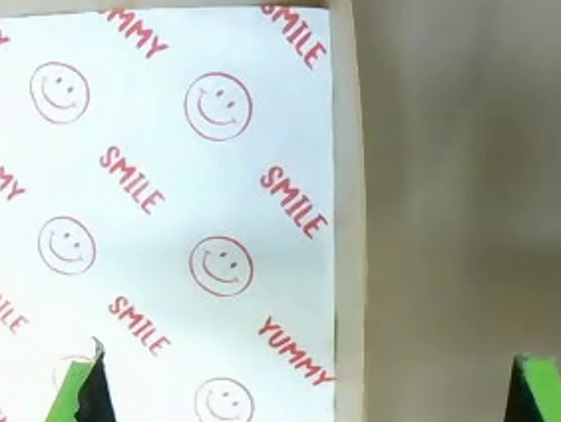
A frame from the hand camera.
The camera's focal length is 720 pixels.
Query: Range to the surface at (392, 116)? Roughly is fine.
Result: 18 centimeters
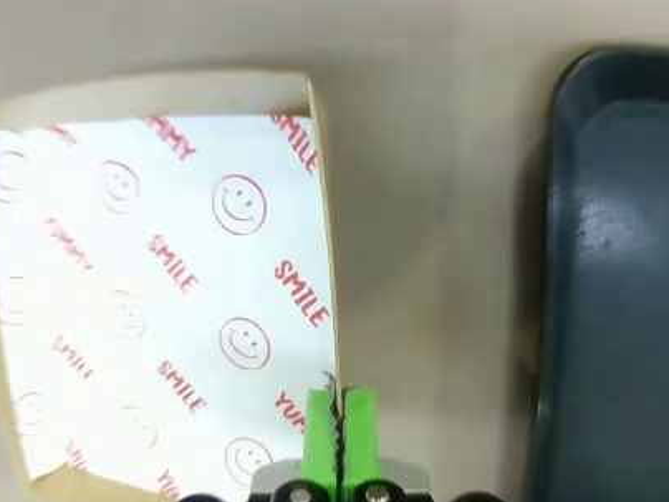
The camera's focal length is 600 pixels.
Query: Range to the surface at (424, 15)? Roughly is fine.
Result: 23 centimeters
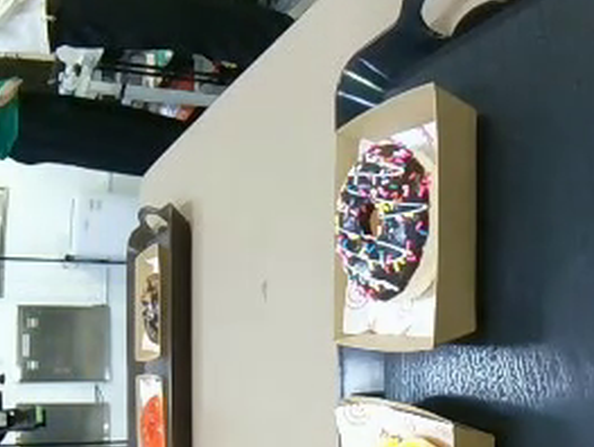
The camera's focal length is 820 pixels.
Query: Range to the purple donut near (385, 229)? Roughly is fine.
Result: 48 centimeters
